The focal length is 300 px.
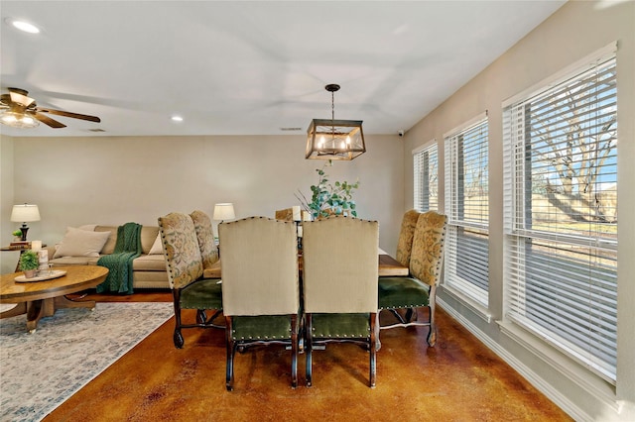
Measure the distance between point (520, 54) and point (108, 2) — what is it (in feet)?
8.98

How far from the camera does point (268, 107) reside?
368cm

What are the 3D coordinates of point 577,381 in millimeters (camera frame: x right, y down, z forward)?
(1469, 965, 1713)

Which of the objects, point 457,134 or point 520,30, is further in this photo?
point 457,134

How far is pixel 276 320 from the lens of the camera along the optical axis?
2.09 m

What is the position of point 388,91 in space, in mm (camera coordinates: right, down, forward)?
(740, -1247, 3168)

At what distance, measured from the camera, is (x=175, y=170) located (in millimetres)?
5258

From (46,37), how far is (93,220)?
399cm

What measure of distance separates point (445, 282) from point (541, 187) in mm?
1805

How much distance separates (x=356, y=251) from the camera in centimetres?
202

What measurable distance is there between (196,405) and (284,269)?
1.01 meters

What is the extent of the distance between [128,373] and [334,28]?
2901mm

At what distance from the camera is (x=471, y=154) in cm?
306

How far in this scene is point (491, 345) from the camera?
8.39 ft

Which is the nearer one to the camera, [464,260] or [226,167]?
[464,260]

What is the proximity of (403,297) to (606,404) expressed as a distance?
1261 mm

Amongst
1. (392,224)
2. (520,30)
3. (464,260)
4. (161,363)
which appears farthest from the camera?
(392,224)

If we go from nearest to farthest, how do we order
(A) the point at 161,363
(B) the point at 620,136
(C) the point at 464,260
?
(B) the point at 620,136
(A) the point at 161,363
(C) the point at 464,260

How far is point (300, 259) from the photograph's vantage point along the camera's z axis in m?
2.60

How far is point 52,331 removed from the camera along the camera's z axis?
3033 mm

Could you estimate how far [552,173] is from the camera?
2.00 m

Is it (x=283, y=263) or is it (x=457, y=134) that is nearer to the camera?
(x=283, y=263)

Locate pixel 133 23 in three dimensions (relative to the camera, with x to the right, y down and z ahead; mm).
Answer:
(-1197, -1223, 1976)
